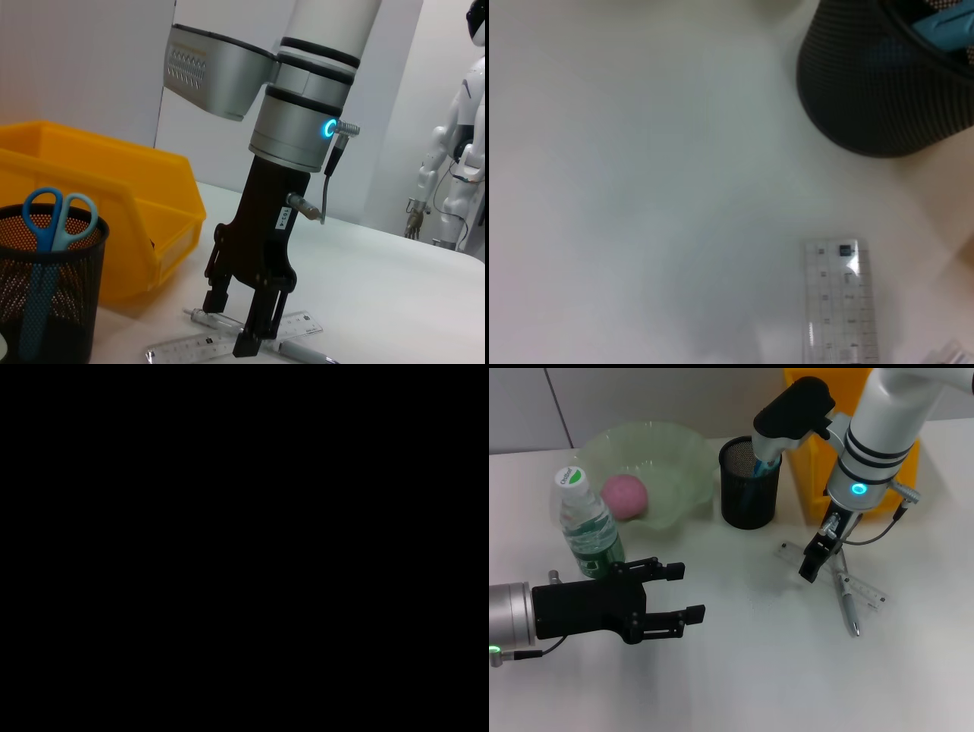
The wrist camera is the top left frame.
**How far away does the ruler located at [205, 346] sit from the point where this was shot? [meters]**
The camera is separated from the ruler located at [205, 346] by 0.386 metres.

**How far is the spot at pixel [467, 45] from where the picture was taken? [meters]**
From the lens, the spot at pixel [467, 45] is about 2.099 metres away.

**Pick the nearer of the spot at pixel [286, 108] and the spot at pixel [292, 315].**
The spot at pixel [286, 108] and the spot at pixel [292, 315] differ in depth, and the closer of them is the spot at pixel [286, 108].

**So how far away from us is the spot at pixel [219, 352] in this picture? [meters]**
Along the camera's viewing axis, the spot at pixel [219, 352] is 0.383 metres out.

**Depth of the spot at pixel [473, 50] from the viewer? [meters]**
Seen from the camera, the spot at pixel [473, 50] lies at a depth of 2.092 metres.

**If you measured from the camera, would the spot at pixel [414, 180] or the spot at pixel [473, 205] be closer?**
When the spot at pixel [414, 180] and the spot at pixel [473, 205] are compared by distance to the camera, the closer is the spot at pixel [473, 205].

